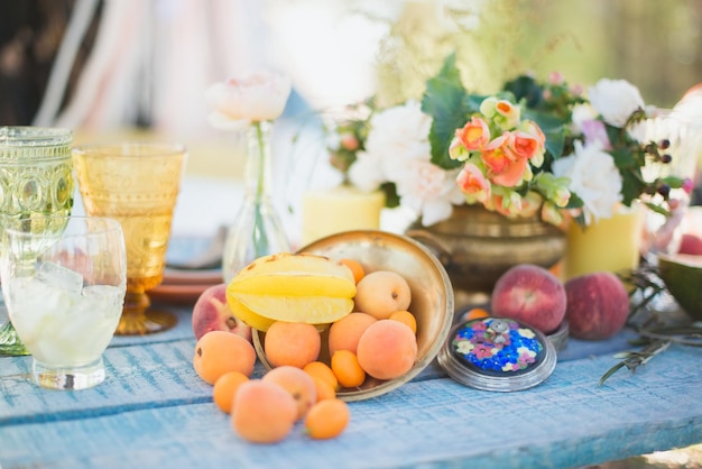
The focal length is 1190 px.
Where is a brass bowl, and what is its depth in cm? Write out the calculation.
Pixel: (422, 297)
Endpoints: (384, 232), (399, 385)
Span in pixels = √((399 − 384)² + (385 − 232)²) = 154 px
Real span ≈ 13.3 cm
Depth = focal length × real span / span in pixels = 1190 × 13.3 / 154 = 102.8 cm
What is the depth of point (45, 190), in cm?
102.4
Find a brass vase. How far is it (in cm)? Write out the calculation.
Pixel: (488, 246)
Endpoints: (408, 236), (565, 245)
Span in pixels = √((565 − 408)² + (245 − 236)²) = 157 px
Real span ≈ 15.2 cm
Depth = focal length × real span / span in pixels = 1190 × 15.2 / 157 = 115.2 cm
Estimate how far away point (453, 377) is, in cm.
101.2
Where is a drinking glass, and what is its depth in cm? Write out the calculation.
Pixel: (138, 214)
Endpoints: (125, 143), (151, 331)
Span in pixels = √((151 − 125)² + (331 − 143)²) = 190 px
Real span ≈ 17.4 cm
Depth = focal length × real span / span in pixels = 1190 × 17.4 / 190 = 109.0 cm
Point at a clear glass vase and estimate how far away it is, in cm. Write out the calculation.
Pixel: (255, 209)
Endpoints: (228, 281), (265, 121)
Span in pixels = √((265 − 228)² + (281 − 121)²) = 164 px
Real span ≈ 16.0 cm
Depth = focal length × real span / span in pixels = 1190 × 16.0 / 164 = 116.1 cm
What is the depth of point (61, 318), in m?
0.931
